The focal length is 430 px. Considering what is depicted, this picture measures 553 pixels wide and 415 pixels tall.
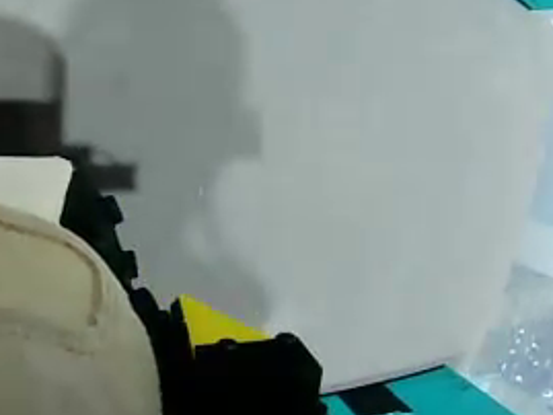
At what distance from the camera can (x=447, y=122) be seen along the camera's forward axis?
0.350 meters

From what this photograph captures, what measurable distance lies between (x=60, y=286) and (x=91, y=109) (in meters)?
0.167

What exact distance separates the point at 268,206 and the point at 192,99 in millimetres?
86

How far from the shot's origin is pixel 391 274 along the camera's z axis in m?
0.363

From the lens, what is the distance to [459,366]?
0.486 metres

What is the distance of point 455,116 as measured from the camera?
0.354 metres

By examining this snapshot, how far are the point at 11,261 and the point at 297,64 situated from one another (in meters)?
0.230

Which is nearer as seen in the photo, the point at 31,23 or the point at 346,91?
the point at 31,23

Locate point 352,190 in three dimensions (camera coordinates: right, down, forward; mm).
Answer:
(56, -11, 315)

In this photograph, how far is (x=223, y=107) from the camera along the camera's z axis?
0.251 metres

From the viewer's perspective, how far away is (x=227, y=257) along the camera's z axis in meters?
0.281

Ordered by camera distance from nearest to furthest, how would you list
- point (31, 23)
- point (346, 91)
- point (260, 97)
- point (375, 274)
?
point (31, 23), point (260, 97), point (346, 91), point (375, 274)

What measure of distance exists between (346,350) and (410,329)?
79 millimetres

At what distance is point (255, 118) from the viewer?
0.263 meters

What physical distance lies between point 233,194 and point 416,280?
8.19 inches

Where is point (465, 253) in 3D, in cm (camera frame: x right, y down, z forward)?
(19.5, 5.1, 41.3)

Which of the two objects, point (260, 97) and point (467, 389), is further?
point (467, 389)

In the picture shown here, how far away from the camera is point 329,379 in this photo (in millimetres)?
368

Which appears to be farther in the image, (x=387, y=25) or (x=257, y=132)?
(x=387, y=25)

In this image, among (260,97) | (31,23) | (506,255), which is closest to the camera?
(31,23)

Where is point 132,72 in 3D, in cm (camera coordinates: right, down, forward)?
(-7.7, -7.4, 22.0)

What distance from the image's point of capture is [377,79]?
0.302 meters
